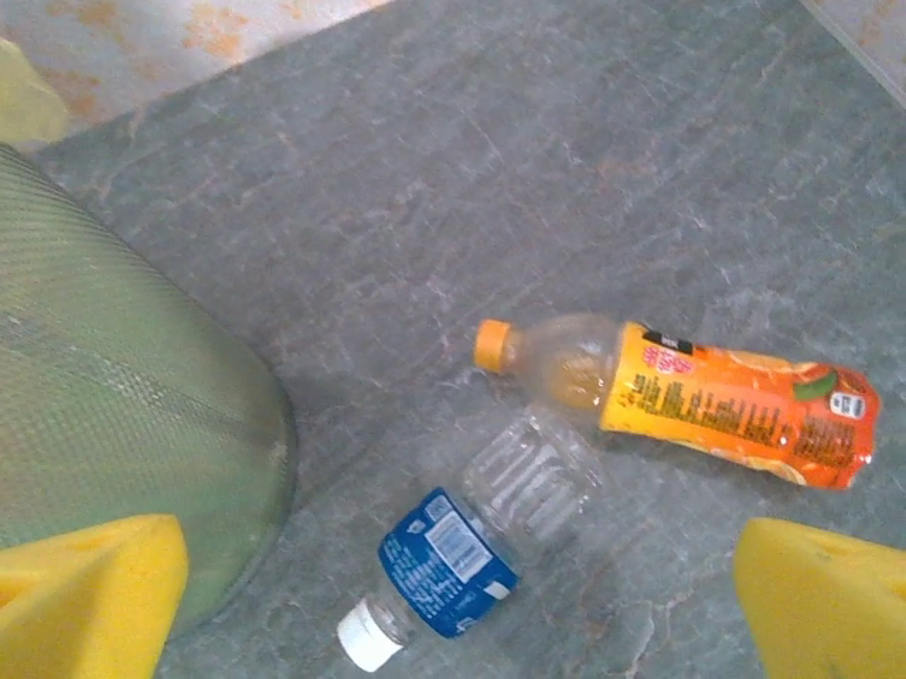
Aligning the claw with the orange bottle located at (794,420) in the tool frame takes 6.4 in right and 3.2 in down.
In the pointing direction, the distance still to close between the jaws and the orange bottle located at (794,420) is 6.0 in.
